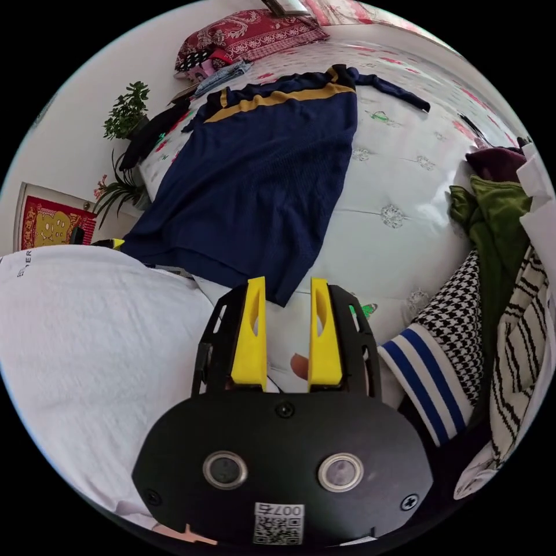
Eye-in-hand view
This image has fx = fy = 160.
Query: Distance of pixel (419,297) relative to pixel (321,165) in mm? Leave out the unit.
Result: 266
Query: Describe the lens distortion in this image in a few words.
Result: Strong fisheye, circular with black corners
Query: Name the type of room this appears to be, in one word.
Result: Bedroom
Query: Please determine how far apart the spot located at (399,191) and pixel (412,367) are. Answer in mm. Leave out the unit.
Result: 258
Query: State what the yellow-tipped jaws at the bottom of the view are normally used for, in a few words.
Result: Gripping and picking up objects
